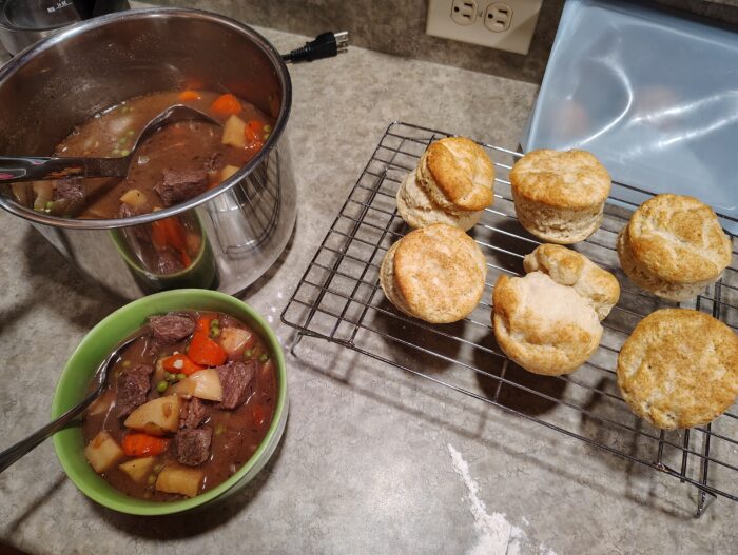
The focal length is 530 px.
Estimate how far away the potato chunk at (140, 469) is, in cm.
35.9
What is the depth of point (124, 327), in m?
0.367
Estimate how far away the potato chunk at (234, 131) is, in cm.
51.2
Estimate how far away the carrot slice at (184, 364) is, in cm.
39.6
